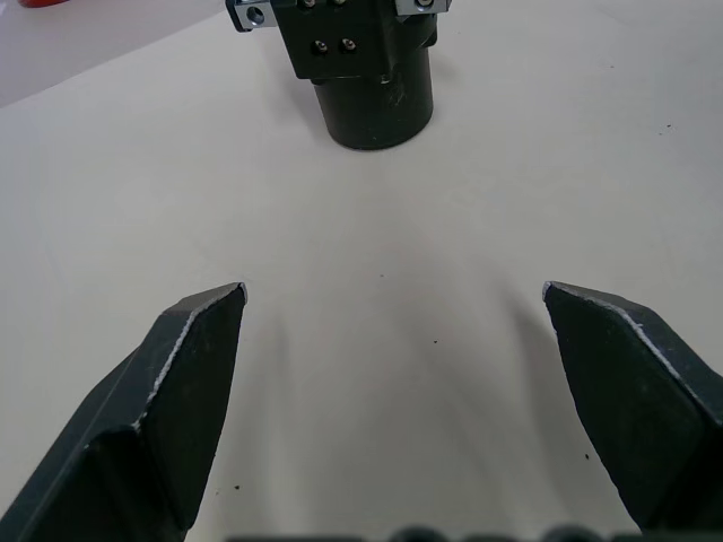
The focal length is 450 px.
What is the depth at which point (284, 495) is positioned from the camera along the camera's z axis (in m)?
0.114

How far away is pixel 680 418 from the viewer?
6.1 centimetres

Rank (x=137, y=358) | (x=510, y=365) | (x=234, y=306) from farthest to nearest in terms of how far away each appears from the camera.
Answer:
(x=510, y=365) → (x=234, y=306) → (x=137, y=358)

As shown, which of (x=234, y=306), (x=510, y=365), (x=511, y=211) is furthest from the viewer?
(x=511, y=211)

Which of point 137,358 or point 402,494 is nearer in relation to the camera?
point 137,358

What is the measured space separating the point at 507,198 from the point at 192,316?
117 millimetres

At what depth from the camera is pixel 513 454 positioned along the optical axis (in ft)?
0.352

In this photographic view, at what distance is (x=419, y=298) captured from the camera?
13.8 cm

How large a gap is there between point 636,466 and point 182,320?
0.077m

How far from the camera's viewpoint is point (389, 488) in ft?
0.358

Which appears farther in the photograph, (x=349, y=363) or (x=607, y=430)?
(x=349, y=363)

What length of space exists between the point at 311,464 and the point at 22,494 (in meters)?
0.073

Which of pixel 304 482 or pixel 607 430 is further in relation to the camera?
pixel 304 482

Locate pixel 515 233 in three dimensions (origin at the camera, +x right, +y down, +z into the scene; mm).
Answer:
(51, -11, 145)

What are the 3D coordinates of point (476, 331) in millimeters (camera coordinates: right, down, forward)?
(34, 19, 128)

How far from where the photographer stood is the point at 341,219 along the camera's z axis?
167 mm

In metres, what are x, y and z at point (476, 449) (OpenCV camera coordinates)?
(0.029, 0.045, 0.110)

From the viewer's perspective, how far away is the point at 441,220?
0.155 m

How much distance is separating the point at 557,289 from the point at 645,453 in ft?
0.123

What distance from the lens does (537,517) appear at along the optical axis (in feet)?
0.323

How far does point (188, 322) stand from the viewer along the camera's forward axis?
0.238 ft

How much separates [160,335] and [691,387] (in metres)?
0.077

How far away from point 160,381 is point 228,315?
0.029m
